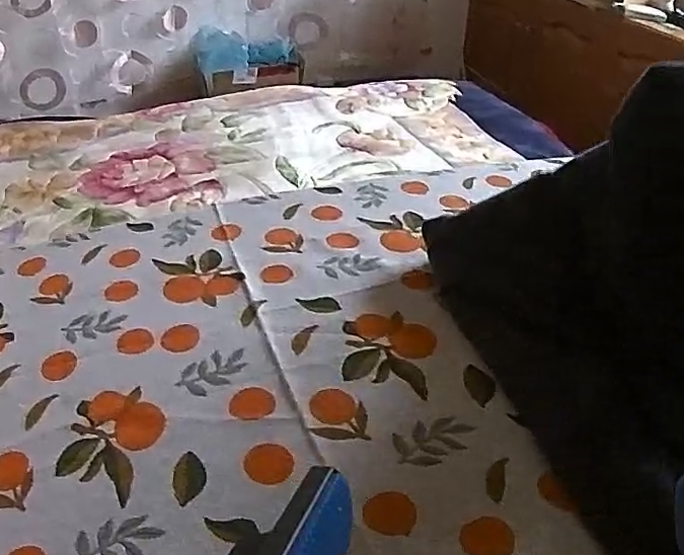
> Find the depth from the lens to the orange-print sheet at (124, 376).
0.30 metres
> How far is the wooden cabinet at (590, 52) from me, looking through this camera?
1.73 metres
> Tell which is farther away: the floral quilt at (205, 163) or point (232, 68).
Point (232, 68)
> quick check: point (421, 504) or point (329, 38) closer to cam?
Point (421, 504)
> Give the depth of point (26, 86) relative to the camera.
1.81 metres
